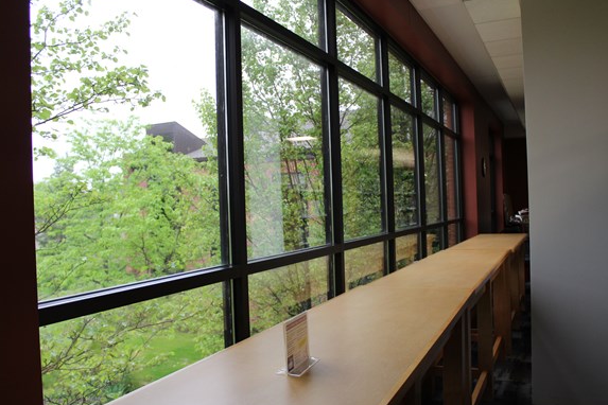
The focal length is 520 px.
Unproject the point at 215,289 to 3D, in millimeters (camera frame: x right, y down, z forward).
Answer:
(-431, 428, 2563)

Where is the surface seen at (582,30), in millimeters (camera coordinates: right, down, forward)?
(1506, -934, 2852)

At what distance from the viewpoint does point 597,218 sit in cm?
284

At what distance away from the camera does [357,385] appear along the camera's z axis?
1.25 metres

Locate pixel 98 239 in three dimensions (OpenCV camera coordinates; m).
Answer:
(-0.76, 0.14, 1.93)

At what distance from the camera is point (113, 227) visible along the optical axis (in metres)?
2.00

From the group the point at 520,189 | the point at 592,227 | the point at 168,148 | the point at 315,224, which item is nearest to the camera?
the point at 168,148

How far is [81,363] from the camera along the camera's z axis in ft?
5.99

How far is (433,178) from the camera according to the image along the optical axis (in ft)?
23.8

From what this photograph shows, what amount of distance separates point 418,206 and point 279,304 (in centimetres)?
354

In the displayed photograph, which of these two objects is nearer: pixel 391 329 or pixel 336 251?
pixel 391 329

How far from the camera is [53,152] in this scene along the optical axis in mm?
1771

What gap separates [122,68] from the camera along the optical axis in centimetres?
207

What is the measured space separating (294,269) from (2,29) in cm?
227

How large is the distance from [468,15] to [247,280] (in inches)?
155

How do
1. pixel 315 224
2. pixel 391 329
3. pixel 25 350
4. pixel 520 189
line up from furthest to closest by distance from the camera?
pixel 520 189, pixel 315 224, pixel 391 329, pixel 25 350

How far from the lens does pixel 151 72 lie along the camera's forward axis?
2.22m

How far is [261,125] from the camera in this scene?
3.04m

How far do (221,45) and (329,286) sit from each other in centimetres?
193

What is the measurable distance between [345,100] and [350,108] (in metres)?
0.13

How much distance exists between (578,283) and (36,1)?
291cm

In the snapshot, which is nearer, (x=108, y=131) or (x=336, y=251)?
(x=108, y=131)
